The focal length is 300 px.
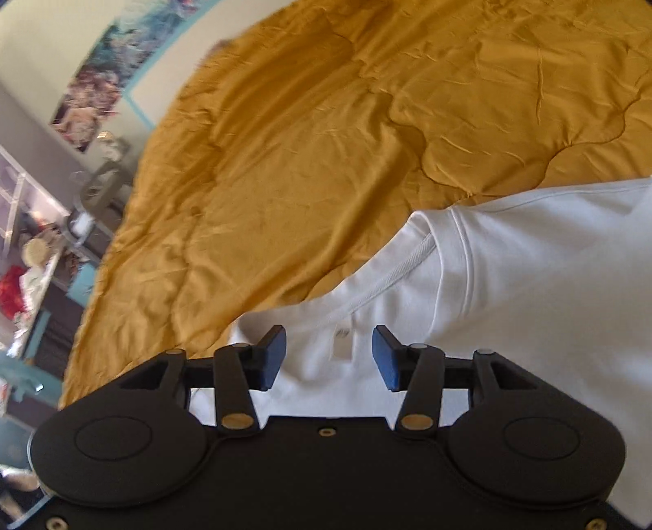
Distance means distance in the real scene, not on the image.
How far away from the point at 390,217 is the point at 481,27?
414mm

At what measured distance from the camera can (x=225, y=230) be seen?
1.251 feet

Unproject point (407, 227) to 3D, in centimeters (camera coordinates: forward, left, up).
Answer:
(21.3, -5.8, 2.7)

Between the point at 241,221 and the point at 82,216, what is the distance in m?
0.895

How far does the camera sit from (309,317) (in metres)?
0.218

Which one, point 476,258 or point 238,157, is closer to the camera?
point 476,258

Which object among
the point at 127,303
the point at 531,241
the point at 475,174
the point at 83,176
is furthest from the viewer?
the point at 83,176

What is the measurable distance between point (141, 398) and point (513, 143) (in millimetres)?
275

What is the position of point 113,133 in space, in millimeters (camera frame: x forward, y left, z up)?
(988, 943, 574)

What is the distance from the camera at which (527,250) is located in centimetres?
14.7

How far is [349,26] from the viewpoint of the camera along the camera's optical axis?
51.1cm

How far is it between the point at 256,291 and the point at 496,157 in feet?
0.774

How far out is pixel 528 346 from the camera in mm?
119

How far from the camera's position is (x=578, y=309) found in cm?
11.1

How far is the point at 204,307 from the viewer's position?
1.007 feet

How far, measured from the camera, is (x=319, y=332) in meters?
0.205
